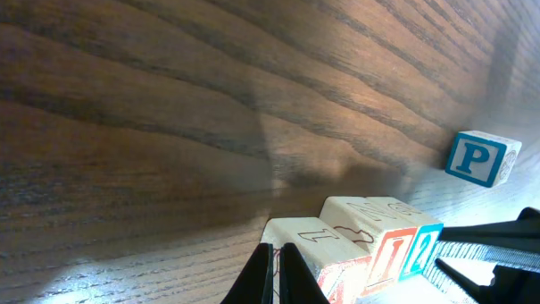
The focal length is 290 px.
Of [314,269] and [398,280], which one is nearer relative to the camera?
[314,269]

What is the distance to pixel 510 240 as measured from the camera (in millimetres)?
143

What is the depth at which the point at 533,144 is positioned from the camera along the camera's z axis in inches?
13.15

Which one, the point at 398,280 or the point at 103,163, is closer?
the point at 103,163

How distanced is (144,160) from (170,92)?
19 millimetres

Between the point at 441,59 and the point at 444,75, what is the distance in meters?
0.011

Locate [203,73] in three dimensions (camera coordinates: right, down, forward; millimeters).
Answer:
(-18, -21, 78)

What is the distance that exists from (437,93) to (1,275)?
18.9cm

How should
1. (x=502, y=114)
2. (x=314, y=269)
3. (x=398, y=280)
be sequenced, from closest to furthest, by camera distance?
(x=314, y=269) → (x=398, y=280) → (x=502, y=114)

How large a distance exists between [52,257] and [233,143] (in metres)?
0.054

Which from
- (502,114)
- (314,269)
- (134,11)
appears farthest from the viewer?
(502,114)

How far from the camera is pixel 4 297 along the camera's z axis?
0.068 meters

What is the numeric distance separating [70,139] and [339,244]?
8.9 cm

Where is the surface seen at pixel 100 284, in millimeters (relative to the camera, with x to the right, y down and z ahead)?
(-47, 37, 80)

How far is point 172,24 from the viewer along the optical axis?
0.230ft

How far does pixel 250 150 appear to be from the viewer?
96 mm

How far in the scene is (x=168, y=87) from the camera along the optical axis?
0.243 feet

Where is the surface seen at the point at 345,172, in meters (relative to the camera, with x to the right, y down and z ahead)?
(0.034, 0.009, 0.131)

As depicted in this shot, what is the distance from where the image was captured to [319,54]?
9.9cm

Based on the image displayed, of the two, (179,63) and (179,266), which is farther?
(179,266)

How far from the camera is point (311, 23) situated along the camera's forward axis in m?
0.094

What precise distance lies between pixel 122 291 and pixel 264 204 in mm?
52

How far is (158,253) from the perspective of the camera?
0.288 feet
